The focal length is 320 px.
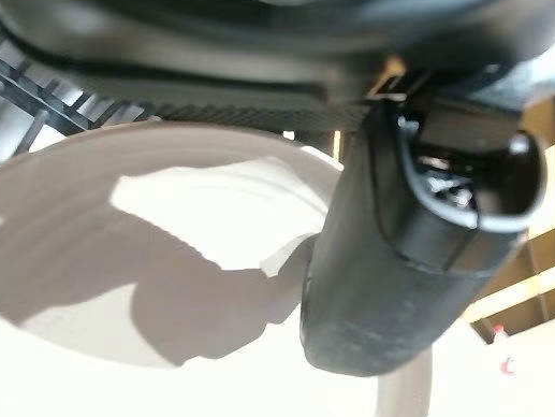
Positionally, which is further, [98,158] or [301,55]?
[98,158]

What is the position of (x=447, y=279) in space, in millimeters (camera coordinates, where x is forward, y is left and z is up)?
(58, -32, -13)

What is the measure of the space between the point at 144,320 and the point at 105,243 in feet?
0.111

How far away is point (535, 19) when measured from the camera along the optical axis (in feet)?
0.141

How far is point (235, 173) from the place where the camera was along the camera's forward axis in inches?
5.26

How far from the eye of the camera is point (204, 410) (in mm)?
120

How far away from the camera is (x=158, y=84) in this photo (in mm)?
65

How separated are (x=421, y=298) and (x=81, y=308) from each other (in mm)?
127

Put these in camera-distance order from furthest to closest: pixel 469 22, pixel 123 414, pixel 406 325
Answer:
pixel 123 414
pixel 406 325
pixel 469 22

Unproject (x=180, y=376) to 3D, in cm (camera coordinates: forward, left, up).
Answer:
(12.7, 3.8, -6.6)

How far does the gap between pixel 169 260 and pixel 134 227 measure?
0.061ft

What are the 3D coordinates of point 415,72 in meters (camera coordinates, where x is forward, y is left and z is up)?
(0.051, -0.022, 0.021)

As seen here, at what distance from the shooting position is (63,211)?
13.3 centimetres

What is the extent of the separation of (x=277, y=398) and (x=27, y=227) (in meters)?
0.115

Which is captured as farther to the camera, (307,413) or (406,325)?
(307,413)

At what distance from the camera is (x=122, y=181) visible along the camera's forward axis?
0.435ft

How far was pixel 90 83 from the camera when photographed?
0.066 meters

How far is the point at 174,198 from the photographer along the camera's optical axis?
0.441ft

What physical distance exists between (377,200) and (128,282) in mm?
111

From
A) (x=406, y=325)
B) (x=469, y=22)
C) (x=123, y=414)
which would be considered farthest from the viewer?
(x=123, y=414)

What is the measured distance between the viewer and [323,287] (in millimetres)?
82

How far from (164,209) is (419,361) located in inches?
4.78

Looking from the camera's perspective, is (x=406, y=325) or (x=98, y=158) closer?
(x=406, y=325)
